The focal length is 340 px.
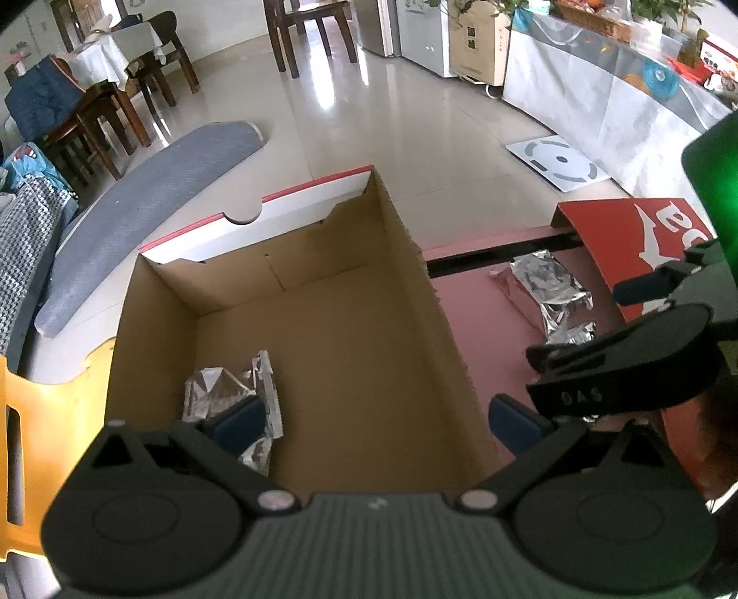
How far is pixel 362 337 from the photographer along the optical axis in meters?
0.32

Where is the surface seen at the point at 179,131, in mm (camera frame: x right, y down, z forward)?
(-1067, -999, 1417)

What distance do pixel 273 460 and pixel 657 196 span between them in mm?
1003

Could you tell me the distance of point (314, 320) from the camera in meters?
0.33

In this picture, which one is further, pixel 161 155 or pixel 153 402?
pixel 161 155

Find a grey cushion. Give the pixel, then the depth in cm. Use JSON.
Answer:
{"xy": [152, 208], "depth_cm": 86.8}

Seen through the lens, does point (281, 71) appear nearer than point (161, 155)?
No

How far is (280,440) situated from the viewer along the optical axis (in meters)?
0.27

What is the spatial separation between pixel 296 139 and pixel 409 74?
0.77m

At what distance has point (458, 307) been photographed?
1.052 feet

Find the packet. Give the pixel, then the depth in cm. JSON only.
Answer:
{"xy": [226, 392], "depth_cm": 27.1}

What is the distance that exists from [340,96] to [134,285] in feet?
4.58

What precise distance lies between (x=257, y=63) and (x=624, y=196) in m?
2.59

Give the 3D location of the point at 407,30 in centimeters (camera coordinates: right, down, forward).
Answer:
(15.1, -149.7, 132.5)

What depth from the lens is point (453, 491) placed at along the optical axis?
0.23m

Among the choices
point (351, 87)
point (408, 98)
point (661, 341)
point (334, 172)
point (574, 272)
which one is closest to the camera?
point (661, 341)

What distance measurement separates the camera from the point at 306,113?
1218mm

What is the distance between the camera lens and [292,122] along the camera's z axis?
1.18 metres

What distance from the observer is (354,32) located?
189.5cm
